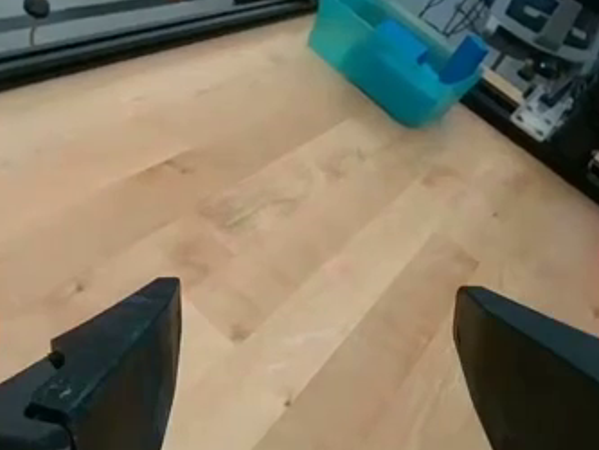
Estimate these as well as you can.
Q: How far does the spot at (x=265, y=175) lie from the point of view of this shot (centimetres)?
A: 49.4 cm
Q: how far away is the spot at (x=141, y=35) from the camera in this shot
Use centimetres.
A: 53.2 cm
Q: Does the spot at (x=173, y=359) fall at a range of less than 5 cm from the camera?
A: No
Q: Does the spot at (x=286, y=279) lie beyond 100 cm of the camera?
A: No
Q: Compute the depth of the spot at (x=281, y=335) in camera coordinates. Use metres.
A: 0.384 m
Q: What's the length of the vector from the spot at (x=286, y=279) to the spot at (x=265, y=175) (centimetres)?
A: 11.1 cm
